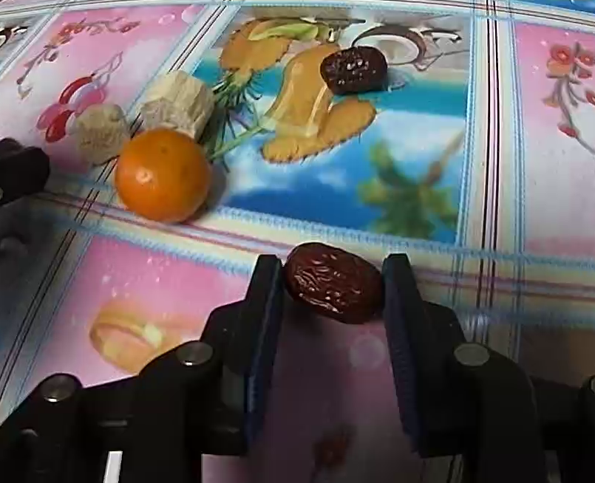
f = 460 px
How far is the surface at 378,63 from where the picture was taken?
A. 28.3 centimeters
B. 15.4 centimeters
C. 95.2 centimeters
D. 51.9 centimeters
B
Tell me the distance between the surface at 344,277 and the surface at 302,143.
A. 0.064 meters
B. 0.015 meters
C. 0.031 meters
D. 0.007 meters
A
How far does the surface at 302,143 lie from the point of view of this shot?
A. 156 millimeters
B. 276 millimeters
A
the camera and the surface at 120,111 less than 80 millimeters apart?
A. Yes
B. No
B
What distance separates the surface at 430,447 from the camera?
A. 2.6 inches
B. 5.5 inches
A
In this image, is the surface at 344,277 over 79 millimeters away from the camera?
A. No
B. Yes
B
